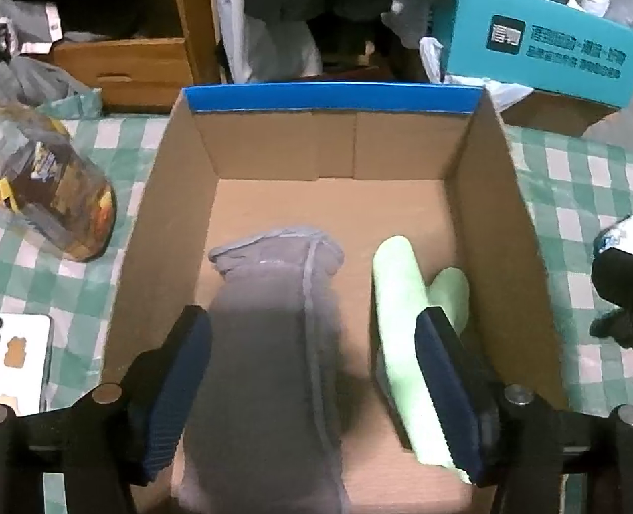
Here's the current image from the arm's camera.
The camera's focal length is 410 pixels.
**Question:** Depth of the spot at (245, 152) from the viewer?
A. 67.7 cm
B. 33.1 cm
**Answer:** B. 33.1 cm

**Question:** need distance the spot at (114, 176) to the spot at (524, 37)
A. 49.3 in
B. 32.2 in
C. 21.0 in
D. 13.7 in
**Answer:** C. 21.0 in

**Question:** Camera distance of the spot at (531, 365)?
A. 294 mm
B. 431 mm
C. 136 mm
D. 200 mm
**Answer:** D. 200 mm

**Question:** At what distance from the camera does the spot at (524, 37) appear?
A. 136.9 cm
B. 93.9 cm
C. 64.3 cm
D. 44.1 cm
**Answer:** D. 44.1 cm

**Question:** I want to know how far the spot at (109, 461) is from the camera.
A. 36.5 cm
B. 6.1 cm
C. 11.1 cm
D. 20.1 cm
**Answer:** B. 6.1 cm

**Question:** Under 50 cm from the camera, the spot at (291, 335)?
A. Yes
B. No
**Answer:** A. Yes

